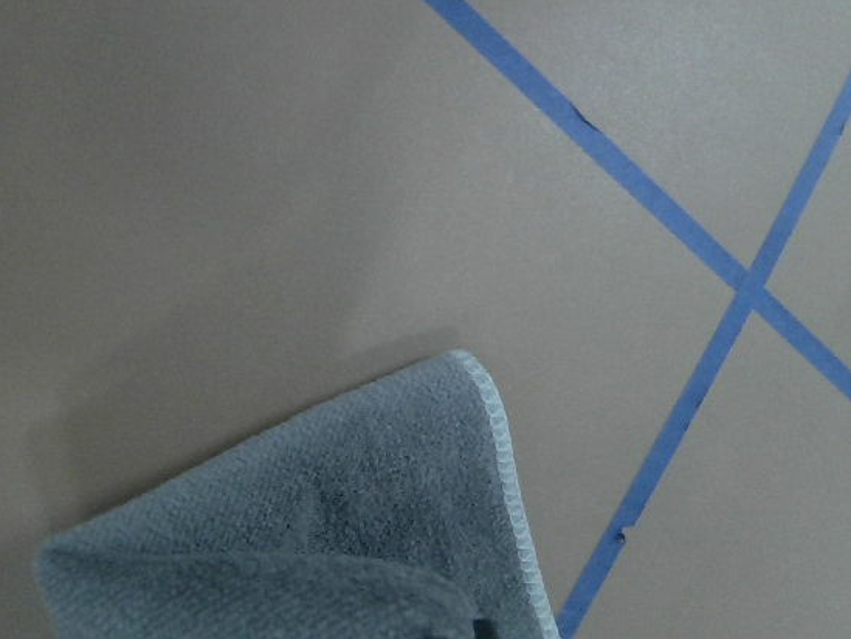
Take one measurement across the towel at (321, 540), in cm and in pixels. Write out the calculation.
Physical size ≈ 13.5 cm
Edge pixels: (49, 606), (518, 493)
Apparent size = sqrt((518 - 49)^2 + (606 - 493)^2) = 482 px
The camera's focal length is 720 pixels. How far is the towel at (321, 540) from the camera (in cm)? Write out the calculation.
Depth = focal length * physical size / apparent size = 720 * 13.5 / 482 = 20.2 cm
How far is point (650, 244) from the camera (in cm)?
26.1
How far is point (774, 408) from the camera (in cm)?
28.1
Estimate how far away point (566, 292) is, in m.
0.248
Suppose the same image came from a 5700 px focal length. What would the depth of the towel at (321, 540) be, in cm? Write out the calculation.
Depth = focal length * physical size / apparent size = 5700 * 13.5 / 482 = 159.6 cm
